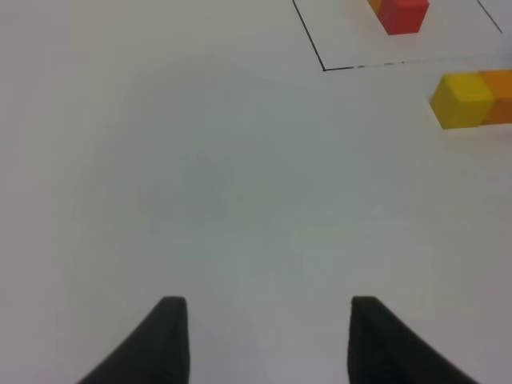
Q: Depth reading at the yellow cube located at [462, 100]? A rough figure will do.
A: Measured from the camera, the yellow cube located at [462, 100] is 0.47 meters away.
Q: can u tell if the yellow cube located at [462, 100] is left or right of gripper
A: Relative to my fingers, the yellow cube located at [462, 100] is on my right.
